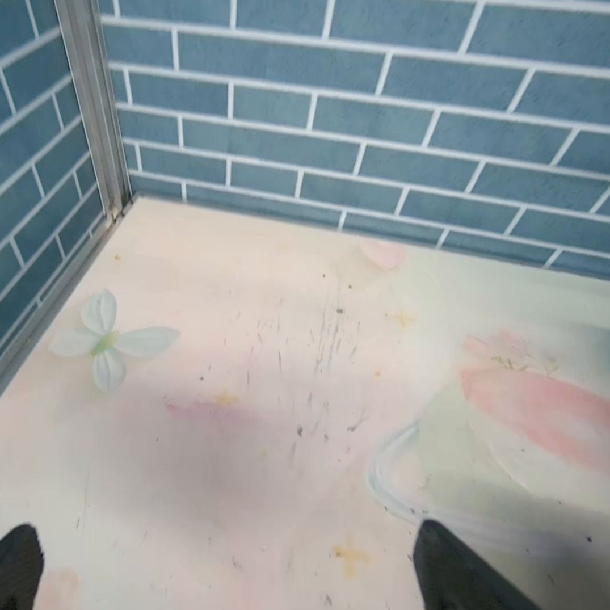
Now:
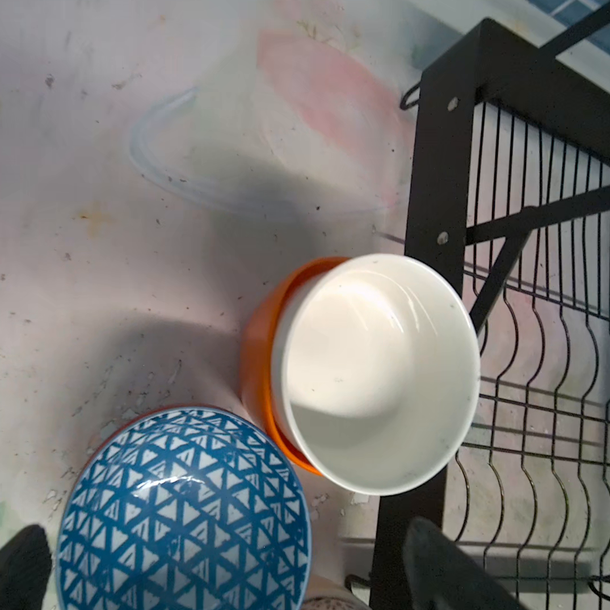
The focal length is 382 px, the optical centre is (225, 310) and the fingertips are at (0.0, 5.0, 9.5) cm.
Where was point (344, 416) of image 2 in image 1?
out of view
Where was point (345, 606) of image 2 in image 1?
out of view
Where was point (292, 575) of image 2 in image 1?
out of view
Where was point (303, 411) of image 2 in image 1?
out of view
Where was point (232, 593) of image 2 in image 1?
out of view
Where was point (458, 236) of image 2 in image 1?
out of view
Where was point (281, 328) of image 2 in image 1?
out of view
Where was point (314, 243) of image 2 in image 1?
[605, 587]
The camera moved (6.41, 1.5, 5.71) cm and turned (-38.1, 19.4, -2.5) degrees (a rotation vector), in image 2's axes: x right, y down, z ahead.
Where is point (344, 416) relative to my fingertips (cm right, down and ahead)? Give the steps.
Same point in image 1: out of view, so can't triangulate
Depth ≈ 22.3 cm
Right of the camera ≈ 6.9 cm
Down from the camera ≈ 5.8 cm
Offset = (right, down, depth) - fingertips = (6.9, 5.8, 22.3) - (0.0, 5.0, 9.5) = (6.9, 0.8, 12.8) cm
Between the fingers? no
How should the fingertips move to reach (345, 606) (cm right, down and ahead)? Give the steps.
Same point in image 1: out of view, so can't triangulate
Depth ≈ 19.6 cm
Right of the camera ≈ 6.2 cm
Down from the camera ≈ 14.2 cm
Offset = (right, down, depth) - fingertips = (6.2, 14.2, 19.6) - (0.0, 5.0, 9.5) = (6.2, 9.2, 10.1) cm
Between the fingers? no
